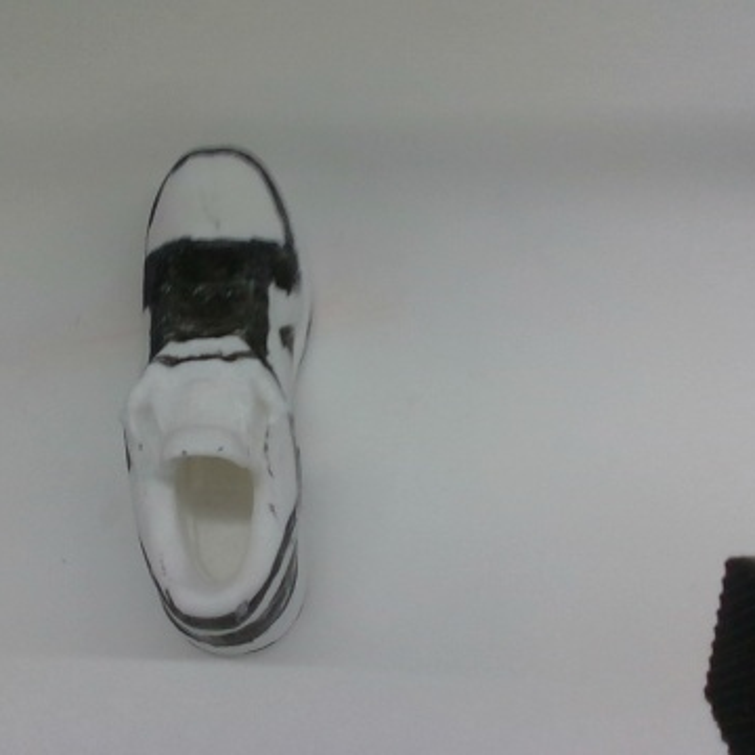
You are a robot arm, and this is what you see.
- the shoe at (221, 399) approach depth from the fingertips: 139 mm
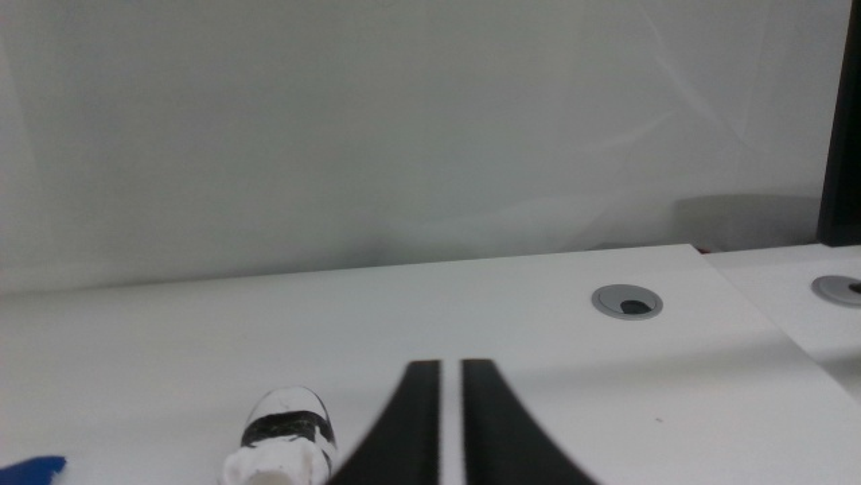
- the shoe at (287, 442) approach depth from the fingertips: 127 mm
